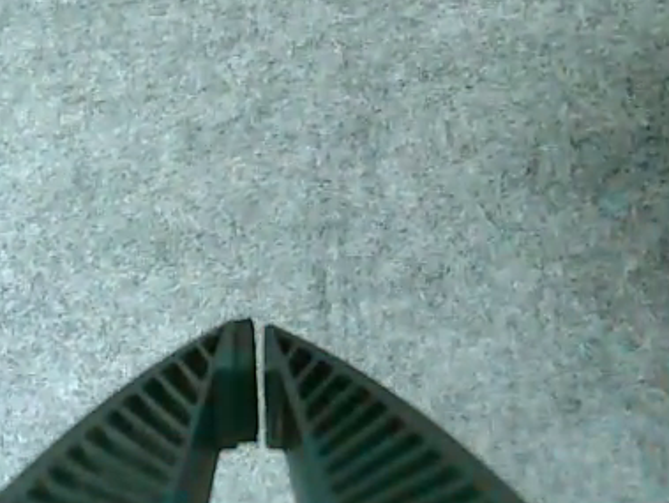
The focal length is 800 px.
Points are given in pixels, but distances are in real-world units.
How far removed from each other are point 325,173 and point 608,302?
11.4 centimetres

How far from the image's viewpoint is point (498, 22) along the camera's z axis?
1.007ft

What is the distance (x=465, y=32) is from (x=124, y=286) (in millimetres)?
171

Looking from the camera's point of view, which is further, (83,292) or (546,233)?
(83,292)

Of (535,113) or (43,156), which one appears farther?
(43,156)

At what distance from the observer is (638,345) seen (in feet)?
0.933

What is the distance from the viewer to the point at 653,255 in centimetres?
28.6

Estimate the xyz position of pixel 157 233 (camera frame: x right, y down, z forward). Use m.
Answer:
(-0.073, -0.007, 0.326)

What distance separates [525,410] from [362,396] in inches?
7.45

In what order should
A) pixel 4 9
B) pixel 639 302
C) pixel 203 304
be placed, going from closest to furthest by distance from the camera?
pixel 639 302 → pixel 203 304 → pixel 4 9

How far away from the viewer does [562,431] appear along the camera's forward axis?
0.287 m

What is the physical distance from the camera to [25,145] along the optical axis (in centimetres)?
34.2

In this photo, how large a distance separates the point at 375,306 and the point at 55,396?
0.138 meters

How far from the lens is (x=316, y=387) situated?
119 mm

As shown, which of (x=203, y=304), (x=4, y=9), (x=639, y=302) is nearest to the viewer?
(x=639, y=302)

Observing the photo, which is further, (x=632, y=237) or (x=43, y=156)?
(x=43, y=156)

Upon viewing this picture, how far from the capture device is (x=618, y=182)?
0.291 m

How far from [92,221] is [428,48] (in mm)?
156

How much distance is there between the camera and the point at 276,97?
0.321m

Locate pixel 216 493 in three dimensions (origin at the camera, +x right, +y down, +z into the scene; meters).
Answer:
(-0.045, 0.092, 0.310)

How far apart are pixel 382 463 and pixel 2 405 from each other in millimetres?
276

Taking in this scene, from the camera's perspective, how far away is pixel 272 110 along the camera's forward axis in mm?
321

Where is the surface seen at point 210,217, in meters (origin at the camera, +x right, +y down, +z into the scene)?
(-0.050, -0.014, 0.322)
